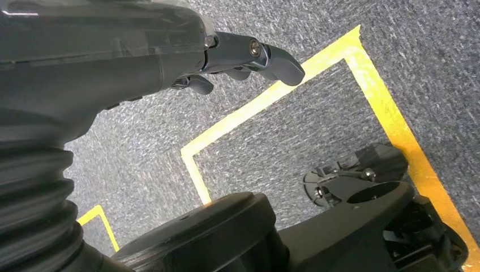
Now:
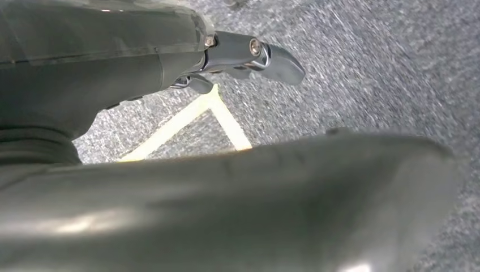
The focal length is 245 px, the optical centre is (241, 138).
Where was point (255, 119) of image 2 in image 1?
[415, 77]
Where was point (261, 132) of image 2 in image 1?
[422, 96]
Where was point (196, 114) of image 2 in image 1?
[323, 67]
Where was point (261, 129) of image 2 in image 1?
[422, 92]
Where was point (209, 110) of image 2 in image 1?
[343, 62]
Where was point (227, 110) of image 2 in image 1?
[370, 63]
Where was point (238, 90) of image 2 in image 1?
[392, 33]
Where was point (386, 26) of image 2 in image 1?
out of view
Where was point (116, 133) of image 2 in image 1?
[221, 87]
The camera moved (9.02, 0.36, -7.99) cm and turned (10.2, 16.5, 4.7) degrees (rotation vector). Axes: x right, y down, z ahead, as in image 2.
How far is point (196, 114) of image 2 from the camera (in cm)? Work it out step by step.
In image 1: (323, 67)
Lens distortion: small
With the camera's turn undone = (323, 67) rotated by (-10.2, -16.5, -4.7) degrees = (244, 112)
Parallax in x = 244 − 196 = 48 px
Pixels from centre = 244 − 241 = 3 px
Depth = (focal length × move right − pixels from centre × move ahead) ÷ parallax = (245 × 9.02 − 3 × (-7.99)) ÷ 48 = (2209.9 − (-23.97)) ÷ 48 = 2233.87 ÷ 48 = 46.5 cm
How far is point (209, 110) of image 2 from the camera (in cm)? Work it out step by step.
In image 1: (343, 62)
Lens distortion: small
With the camera's turn undone = (343, 62) rotated by (-10.2, -16.5, -4.7) degrees = (261, 107)
Parallax in x = 261 − 209 = 52 px
Pixels from centre = 261 − 241 = 20 px
Depth = (focal length × move right − pixels from centre × move ahead) ÷ parallax = (245 × 9.02 − 20 × (-7.99)) ÷ 52 = (2209.9 − (-159.8)) ÷ 52 = 2369.7 ÷ 52 = 45.6 cm
